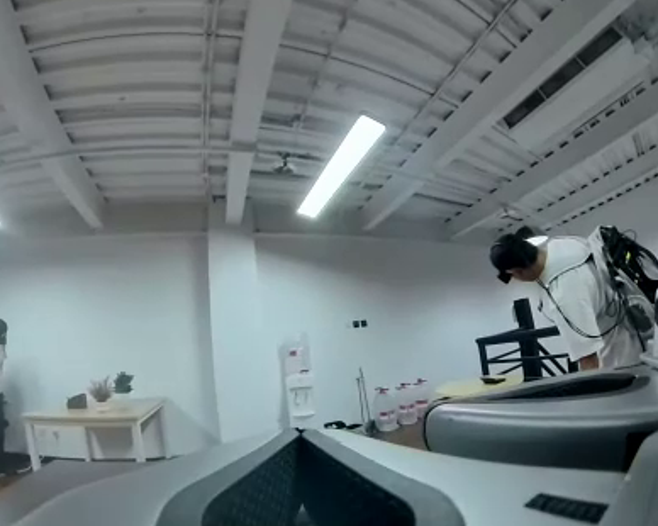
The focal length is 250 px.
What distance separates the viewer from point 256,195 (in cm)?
323.7

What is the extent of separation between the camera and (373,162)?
3022 mm

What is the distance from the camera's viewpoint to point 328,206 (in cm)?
377.9

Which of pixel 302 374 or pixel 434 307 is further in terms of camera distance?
pixel 434 307

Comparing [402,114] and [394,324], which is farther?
[394,324]

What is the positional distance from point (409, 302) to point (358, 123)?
2968 mm

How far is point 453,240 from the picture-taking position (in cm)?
492.6

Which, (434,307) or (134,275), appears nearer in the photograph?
(134,275)

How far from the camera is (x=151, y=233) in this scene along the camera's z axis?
2.673 metres

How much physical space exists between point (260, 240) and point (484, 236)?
16.209 feet

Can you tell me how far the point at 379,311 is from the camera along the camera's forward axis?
11.975 ft

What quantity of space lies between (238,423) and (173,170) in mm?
2803

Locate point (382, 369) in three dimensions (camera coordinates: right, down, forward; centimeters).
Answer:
(76.9, 146.0, 335.0)

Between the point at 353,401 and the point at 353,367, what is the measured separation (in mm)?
449

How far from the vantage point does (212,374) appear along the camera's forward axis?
8.174 feet

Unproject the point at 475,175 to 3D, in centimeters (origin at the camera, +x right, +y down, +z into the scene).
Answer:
(216.6, -131.8, 353.6)

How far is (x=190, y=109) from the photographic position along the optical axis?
1845 millimetres

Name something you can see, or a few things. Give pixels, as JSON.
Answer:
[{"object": "ribbed ceiling", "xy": [102, 38]}]
